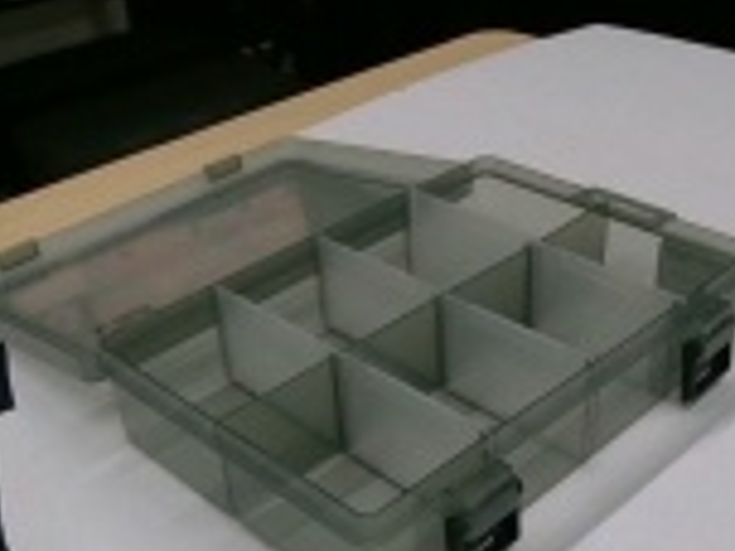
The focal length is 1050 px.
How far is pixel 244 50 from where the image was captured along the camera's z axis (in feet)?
4.559

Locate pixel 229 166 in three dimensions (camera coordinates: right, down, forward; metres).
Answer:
(-0.069, -0.054, 0.538)

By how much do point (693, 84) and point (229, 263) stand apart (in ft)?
1.081

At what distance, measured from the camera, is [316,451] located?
0.340 meters

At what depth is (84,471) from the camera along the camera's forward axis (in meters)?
0.350

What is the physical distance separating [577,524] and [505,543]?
0.028 meters

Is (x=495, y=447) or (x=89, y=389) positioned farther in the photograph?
(x=89, y=389)

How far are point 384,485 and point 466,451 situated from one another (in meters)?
0.061

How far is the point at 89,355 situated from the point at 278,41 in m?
1.181

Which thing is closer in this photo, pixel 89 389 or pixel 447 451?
pixel 447 451

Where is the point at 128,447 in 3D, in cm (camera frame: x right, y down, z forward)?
(-8.2, 5.9, 36.1)

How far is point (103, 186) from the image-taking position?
0.595m

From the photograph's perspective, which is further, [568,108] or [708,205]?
[568,108]

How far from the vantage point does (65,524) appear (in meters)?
0.328

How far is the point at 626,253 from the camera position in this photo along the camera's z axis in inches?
16.32

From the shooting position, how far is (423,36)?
1362mm

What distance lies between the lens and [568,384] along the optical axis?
31.0cm

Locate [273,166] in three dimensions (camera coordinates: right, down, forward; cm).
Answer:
(-4.7, -5.4, 54.0)

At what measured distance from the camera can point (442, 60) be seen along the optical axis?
2.432ft

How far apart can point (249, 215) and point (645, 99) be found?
26.0 cm

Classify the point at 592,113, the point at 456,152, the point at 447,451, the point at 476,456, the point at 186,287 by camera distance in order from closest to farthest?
the point at 476,456
the point at 447,451
the point at 186,287
the point at 456,152
the point at 592,113

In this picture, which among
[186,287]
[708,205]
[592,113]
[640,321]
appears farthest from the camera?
[592,113]

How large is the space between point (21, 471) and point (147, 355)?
0.057 metres
